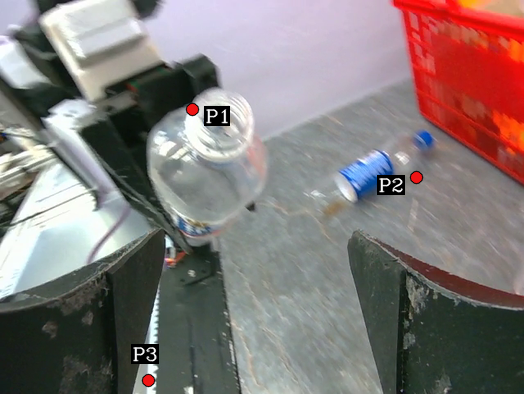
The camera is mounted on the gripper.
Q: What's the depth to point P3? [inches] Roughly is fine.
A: I'd estimate 17 inches.
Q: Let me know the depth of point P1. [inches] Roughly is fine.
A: 6 inches, roughly.
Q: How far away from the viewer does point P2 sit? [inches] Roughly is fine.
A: 21 inches.
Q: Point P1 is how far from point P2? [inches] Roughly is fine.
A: Best guess: 19 inches.
